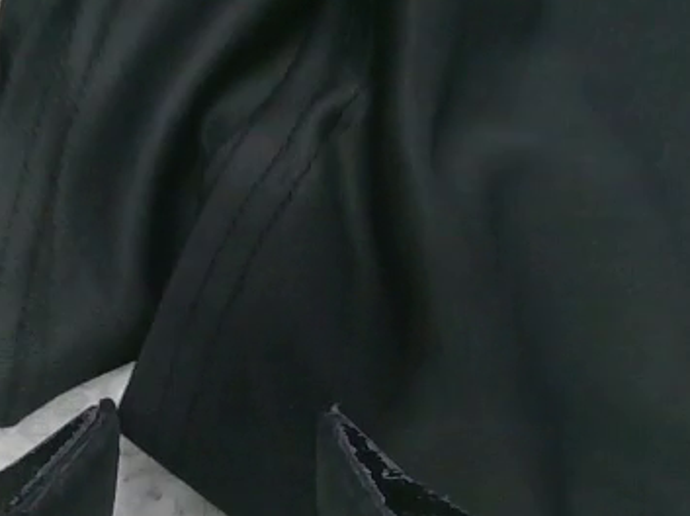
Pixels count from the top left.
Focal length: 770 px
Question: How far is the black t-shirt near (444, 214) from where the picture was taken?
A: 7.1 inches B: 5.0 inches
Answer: A

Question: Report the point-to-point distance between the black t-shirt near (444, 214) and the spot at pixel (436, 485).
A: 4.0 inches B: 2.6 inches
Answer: B

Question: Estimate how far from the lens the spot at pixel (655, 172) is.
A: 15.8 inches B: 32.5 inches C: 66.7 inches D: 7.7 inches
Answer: D

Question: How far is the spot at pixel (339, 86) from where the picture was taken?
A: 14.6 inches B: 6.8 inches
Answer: B

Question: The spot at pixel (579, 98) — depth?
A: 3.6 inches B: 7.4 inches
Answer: B

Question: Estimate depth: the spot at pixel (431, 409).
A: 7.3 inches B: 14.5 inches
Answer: A

